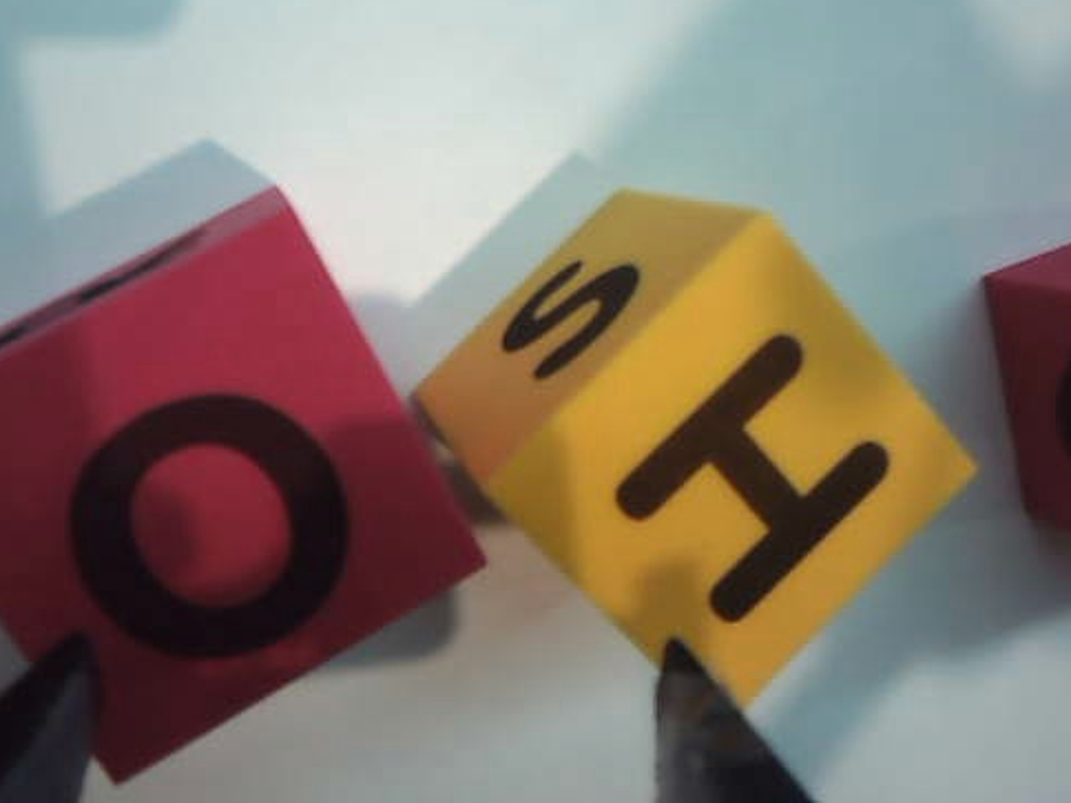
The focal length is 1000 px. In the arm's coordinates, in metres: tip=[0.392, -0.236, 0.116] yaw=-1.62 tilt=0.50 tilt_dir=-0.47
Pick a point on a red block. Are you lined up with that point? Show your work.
Red block: at (175, 470)
Where the gripper would land: (348, 578)
Error right in the image ≈ -0.020 m
Error up in the image ≈ 0.013 m
Image right, in the arm's axes = (cos(yaw), sin(yaw)) = (cos(-1.62), sin(-1.62)) = (-0.049, -0.999)
Image up, in the arm's axes = (-sin(yaw), cos(yaw)) = (0.999, -0.049)
Move = error right · image right + error up · image up = -0.020 · (-0.049, -0.999) + 0.013 · (0.999, -0.049) = (0.014, 0.019) m
Target = tip + move = (0.392, -0.236) + (0.014, 0.019) = (0.406, -0.217) m
Distance to move = √(0.014² + 0.019²) = 0.024 m
Lined up (within 0.02 m)? 0.024 ≥ 0.02, so no
